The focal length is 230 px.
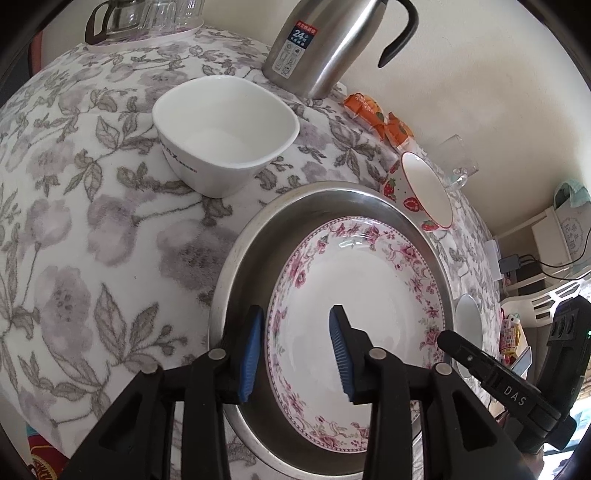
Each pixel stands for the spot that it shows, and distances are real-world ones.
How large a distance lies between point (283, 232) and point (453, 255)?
0.356m

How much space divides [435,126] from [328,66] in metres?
0.345

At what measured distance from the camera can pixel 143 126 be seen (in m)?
0.169

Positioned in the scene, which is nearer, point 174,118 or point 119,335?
point 119,335

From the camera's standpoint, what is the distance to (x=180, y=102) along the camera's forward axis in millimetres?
141

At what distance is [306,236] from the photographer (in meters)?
0.143

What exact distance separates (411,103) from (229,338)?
579 millimetres

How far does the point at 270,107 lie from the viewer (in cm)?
17.5

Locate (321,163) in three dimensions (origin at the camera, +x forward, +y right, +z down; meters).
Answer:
(0.259, 0.032, -0.110)

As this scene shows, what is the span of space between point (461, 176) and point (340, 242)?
11.74 inches

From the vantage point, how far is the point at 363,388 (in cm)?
6.3

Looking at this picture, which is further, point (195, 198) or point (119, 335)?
point (195, 198)

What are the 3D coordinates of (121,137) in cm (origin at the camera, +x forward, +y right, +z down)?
(15.6, -17.4, -11.8)

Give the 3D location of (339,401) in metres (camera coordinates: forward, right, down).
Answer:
(0.142, 0.033, 0.110)

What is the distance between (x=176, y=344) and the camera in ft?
0.449

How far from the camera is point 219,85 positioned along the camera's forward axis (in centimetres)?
15.9

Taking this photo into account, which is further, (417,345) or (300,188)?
(417,345)

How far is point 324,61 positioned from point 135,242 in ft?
1.092

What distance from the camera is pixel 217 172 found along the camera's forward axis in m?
0.137

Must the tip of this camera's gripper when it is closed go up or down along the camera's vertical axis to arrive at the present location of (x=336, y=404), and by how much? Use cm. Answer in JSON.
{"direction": "down", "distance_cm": 7.7}

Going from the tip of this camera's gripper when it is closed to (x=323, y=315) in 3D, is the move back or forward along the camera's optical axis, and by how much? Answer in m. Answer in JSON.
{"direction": "forward", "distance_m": 0.032}

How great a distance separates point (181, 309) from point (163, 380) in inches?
3.65

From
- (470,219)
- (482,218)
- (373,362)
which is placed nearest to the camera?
(373,362)

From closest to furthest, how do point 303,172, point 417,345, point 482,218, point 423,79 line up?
point 417,345
point 303,172
point 423,79
point 482,218

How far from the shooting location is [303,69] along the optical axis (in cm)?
25.2

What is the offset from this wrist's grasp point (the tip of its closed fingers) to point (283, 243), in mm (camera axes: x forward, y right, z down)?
(7, -7, -41)

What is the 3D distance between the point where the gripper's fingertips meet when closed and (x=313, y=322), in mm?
32
